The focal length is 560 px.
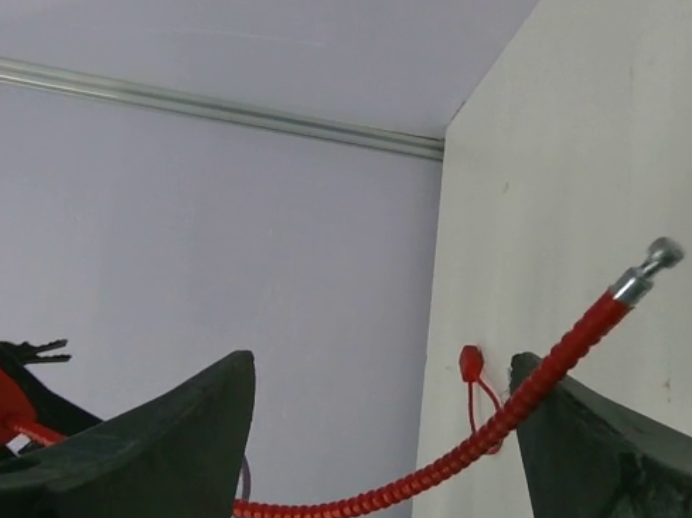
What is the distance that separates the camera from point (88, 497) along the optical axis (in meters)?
0.068

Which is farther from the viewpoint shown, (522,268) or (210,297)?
(210,297)

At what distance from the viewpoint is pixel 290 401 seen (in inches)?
35.39

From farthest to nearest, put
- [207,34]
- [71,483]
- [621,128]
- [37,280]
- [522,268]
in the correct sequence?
[37,280], [207,34], [522,268], [621,128], [71,483]

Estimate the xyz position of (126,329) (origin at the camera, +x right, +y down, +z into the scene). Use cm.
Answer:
(-34.3, 11.1, 88.8)

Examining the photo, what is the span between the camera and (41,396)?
0.227m

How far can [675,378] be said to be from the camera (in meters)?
0.320

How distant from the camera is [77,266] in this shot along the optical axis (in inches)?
35.33

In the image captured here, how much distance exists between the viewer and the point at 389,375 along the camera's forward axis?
92.7 centimetres

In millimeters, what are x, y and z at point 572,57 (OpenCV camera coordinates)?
(218, -194, 530)

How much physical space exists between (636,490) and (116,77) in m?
1.006

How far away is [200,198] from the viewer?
0.946 meters

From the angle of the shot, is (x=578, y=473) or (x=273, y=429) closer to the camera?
(x=578, y=473)

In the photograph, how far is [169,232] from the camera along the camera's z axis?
36.53 inches

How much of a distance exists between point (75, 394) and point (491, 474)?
2.100ft

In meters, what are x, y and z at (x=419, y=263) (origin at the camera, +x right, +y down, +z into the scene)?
(0.130, 0.009, 0.974)

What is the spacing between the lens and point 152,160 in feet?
3.108

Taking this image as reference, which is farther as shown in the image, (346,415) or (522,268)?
(346,415)

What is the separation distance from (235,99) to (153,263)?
303 mm

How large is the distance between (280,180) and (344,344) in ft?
0.989

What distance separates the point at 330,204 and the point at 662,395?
27.87 inches

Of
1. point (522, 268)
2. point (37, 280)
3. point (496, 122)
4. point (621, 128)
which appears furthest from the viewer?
point (37, 280)

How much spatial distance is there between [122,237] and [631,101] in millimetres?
767
